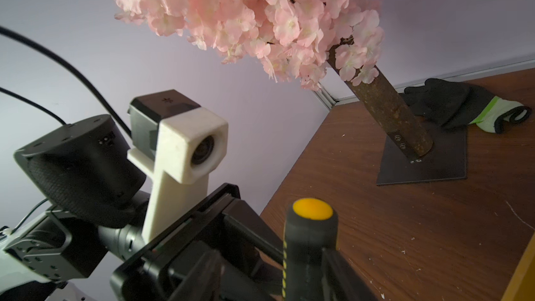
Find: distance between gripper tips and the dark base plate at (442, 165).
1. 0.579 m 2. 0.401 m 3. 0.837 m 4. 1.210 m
2.
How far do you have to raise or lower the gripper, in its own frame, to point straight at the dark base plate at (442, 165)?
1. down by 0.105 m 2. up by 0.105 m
1.
